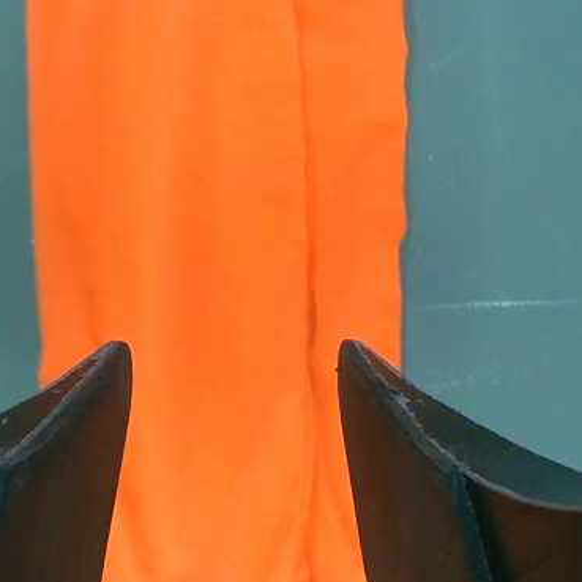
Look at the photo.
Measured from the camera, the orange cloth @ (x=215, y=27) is 12in away.
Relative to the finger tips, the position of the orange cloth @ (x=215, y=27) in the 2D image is higher.
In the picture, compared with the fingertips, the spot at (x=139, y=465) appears lower.
